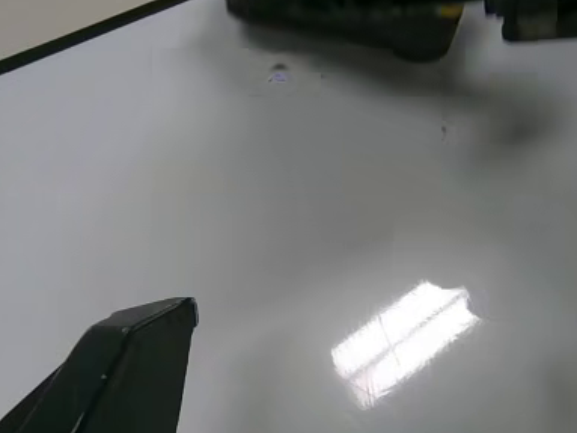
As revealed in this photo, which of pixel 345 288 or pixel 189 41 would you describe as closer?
pixel 345 288

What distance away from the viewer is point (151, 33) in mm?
201

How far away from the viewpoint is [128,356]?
75mm

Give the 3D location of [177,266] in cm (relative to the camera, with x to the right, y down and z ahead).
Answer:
(-2.9, 1.3, 15.9)

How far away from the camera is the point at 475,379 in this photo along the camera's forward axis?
14.6cm

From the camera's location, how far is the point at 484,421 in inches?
5.53

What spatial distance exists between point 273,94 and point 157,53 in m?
0.04

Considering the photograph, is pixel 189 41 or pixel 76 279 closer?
pixel 76 279

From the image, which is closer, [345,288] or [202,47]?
[345,288]

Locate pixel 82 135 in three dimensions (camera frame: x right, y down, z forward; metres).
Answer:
(-0.059, -0.023, 0.179)

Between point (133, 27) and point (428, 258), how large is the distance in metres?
0.12

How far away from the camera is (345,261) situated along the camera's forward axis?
16.3cm

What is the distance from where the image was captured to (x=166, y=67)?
0.19 meters

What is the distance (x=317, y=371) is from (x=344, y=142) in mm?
71

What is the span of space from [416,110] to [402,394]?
9.1 centimetres

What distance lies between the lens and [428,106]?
19.1 centimetres

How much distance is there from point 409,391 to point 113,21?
16.0 centimetres

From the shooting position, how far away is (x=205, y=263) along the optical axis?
160 millimetres

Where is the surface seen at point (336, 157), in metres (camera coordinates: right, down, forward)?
(0.015, -0.017, 0.180)

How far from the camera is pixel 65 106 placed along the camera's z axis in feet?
0.60

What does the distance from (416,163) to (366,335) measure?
5.8 centimetres
